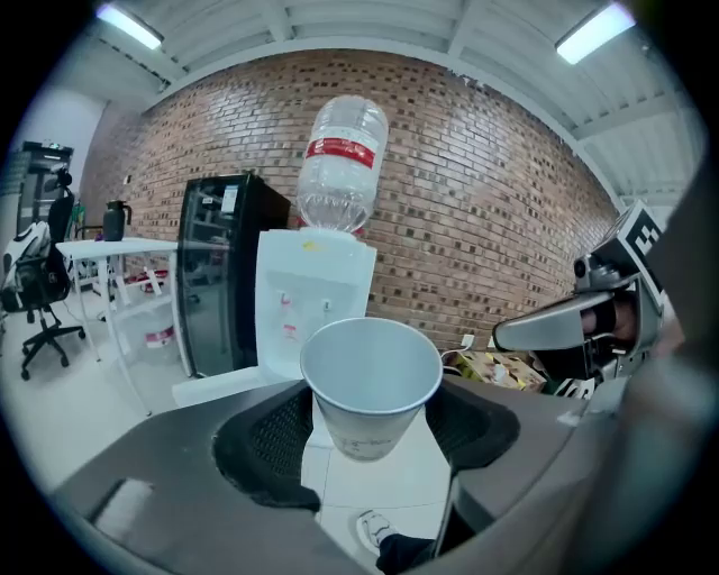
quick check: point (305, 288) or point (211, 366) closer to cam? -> Point (305, 288).
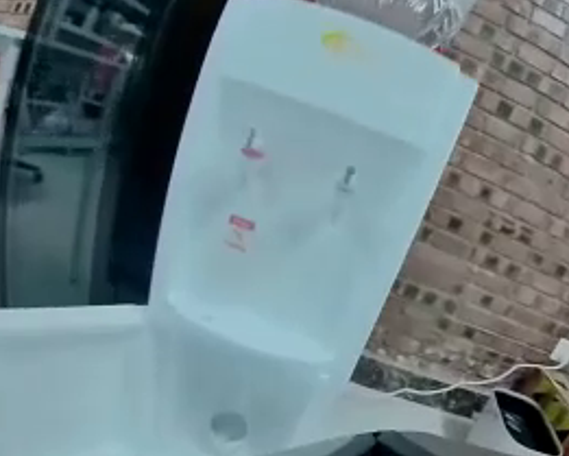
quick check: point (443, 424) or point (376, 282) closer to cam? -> Point (376, 282).
